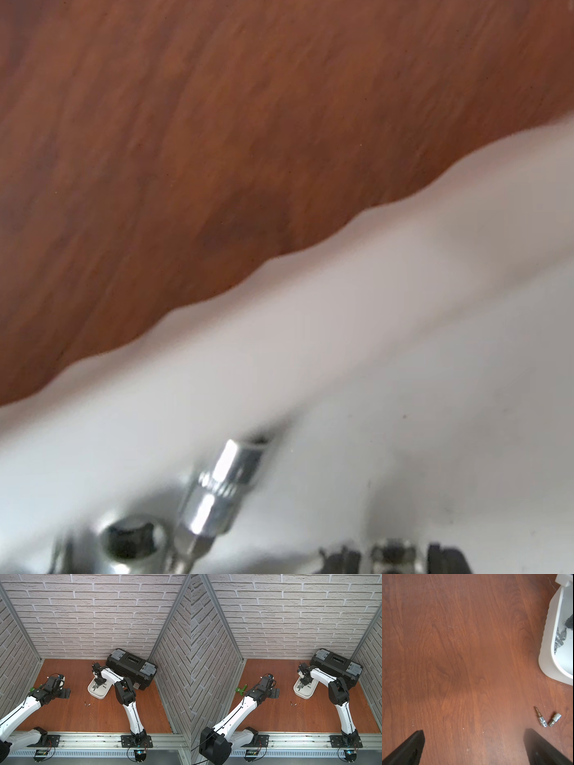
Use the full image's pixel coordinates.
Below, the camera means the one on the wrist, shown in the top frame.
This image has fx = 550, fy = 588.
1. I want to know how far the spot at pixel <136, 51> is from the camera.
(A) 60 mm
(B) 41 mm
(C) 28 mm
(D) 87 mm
(D)
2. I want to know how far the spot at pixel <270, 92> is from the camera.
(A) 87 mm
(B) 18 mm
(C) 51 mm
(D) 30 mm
(A)
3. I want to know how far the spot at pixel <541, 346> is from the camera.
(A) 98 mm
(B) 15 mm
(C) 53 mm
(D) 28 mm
(A)
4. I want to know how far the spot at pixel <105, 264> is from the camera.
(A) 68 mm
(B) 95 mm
(B)
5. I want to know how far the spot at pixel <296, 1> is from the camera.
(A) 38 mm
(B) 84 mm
(B)
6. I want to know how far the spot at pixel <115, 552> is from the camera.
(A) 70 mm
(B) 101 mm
(B)
